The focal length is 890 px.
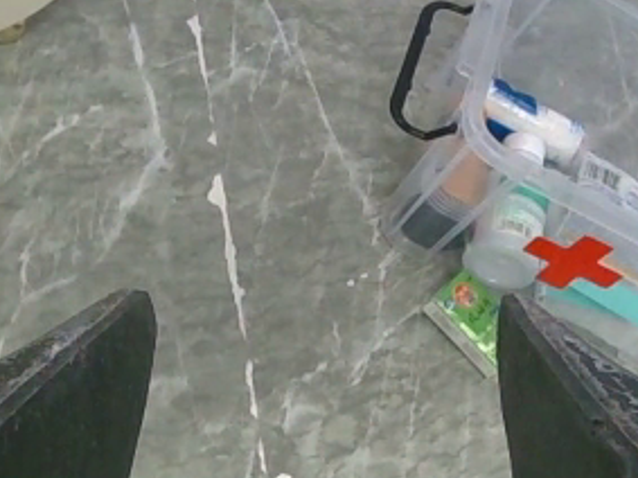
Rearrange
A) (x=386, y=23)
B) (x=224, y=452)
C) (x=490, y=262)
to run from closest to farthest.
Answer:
(x=224, y=452) → (x=490, y=262) → (x=386, y=23)

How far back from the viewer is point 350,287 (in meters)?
0.51

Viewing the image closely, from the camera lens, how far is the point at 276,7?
58.9 cm

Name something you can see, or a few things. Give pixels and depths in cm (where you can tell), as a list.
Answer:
- small green packet (470, 314): 51.2 cm
- black handle (422, 71)
- red cross (569, 262): 50.1 cm

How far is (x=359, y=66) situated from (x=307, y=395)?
23.6cm

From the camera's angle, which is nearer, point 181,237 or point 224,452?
point 224,452

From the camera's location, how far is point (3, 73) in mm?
493

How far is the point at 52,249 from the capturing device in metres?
0.46

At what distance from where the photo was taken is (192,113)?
1.729ft

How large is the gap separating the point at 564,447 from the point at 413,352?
1.307 feet

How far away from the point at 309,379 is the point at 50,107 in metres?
0.21

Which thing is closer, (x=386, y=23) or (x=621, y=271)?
(x=621, y=271)

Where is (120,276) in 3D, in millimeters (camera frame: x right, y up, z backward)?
(-103, -19, -465)

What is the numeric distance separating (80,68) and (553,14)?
28.8 centimetres

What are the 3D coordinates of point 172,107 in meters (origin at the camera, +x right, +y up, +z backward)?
(-0.086, 0.078, -0.524)

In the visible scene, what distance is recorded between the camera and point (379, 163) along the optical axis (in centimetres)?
56.2

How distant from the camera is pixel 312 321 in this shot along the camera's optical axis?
0.49 meters

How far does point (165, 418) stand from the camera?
0.44 meters
